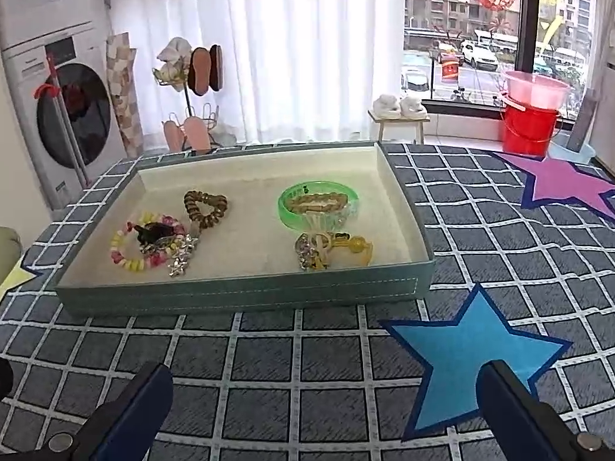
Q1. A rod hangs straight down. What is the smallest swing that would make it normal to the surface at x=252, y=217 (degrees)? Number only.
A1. 1

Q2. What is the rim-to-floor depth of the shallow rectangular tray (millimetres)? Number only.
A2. 31

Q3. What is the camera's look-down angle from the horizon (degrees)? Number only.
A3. 36

